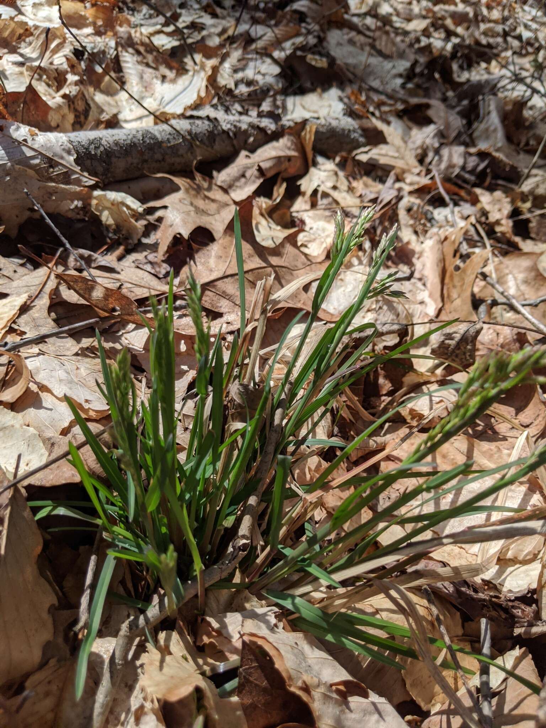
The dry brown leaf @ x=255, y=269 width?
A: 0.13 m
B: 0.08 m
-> B
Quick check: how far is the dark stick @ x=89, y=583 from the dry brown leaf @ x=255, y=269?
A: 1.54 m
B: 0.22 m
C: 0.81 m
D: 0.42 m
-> B
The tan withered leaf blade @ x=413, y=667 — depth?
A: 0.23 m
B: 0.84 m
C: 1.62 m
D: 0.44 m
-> A
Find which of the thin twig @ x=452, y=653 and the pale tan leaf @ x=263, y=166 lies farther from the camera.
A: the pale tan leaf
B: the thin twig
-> A
